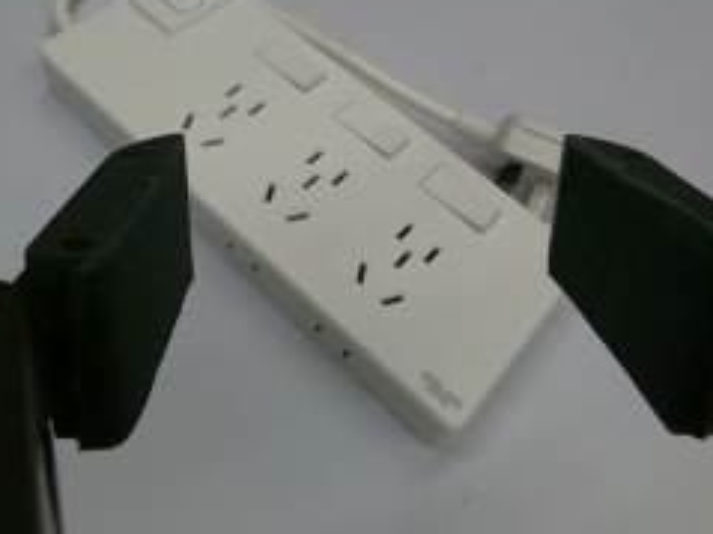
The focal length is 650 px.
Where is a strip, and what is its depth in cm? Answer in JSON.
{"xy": [296, 189], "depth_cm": 24.0}
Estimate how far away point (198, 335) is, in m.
0.230
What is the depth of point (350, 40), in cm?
32.0
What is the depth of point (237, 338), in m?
0.232
